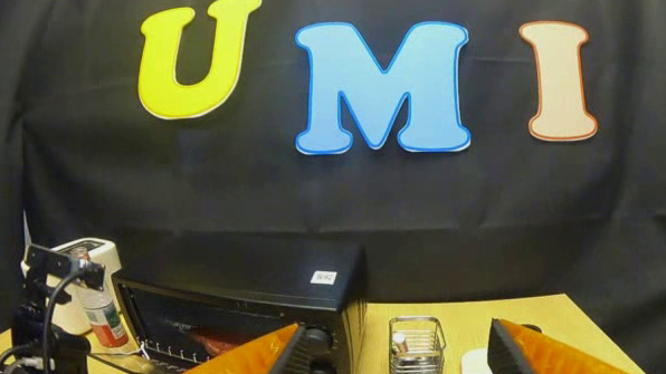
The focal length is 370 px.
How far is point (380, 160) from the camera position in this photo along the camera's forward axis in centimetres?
67.2

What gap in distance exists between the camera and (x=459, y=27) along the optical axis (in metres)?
0.617

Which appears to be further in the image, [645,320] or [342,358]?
[645,320]

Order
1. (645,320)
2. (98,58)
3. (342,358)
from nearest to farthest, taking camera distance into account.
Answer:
1. (342,358)
2. (645,320)
3. (98,58)

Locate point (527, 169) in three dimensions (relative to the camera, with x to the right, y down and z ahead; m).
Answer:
(0.376, -0.039, 0.623)

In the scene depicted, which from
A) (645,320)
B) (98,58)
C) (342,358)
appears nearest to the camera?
(342,358)

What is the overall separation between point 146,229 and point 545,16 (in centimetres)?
102.8

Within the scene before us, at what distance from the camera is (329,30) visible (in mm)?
659

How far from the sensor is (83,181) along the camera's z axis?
2.389 feet

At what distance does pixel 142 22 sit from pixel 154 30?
2.24 inches

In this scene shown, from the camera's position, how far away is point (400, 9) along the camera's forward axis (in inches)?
24.91

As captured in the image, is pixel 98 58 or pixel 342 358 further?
pixel 98 58

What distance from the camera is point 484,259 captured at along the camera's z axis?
25.76 inches

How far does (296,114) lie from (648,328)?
3.181ft

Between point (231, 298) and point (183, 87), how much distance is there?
21.61 inches

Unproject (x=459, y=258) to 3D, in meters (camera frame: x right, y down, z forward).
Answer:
(0.246, 0.162, 0.663)

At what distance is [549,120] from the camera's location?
60.3cm

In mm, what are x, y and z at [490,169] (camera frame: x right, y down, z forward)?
(298, -38, 637)

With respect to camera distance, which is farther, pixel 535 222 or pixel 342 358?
pixel 535 222

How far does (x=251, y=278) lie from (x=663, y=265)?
0.831m

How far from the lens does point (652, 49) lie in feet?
1.671

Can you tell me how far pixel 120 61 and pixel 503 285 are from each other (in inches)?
40.95

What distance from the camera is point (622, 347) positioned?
0.554 metres
